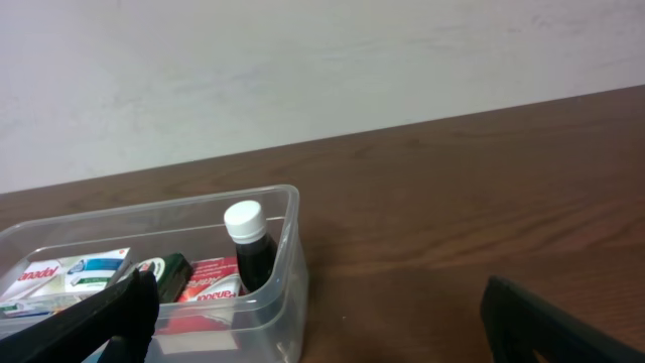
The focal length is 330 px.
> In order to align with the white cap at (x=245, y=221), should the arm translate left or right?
Confirmed: left.
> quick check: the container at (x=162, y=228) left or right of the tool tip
I'd say left.
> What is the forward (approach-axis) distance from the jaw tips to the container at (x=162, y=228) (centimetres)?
Estimated 20.3 centimetres.
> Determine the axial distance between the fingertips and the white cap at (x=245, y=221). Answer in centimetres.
13.0 centimetres forward.
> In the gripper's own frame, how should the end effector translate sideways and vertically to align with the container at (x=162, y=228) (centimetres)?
Shift 15.8 centimetres left and 10.8 centimetres down.
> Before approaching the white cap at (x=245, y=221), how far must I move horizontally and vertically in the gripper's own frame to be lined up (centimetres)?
Move 5.4 centimetres left and 5.4 centimetres down.
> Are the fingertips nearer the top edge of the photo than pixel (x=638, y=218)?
No.
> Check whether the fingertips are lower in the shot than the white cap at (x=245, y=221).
Yes.
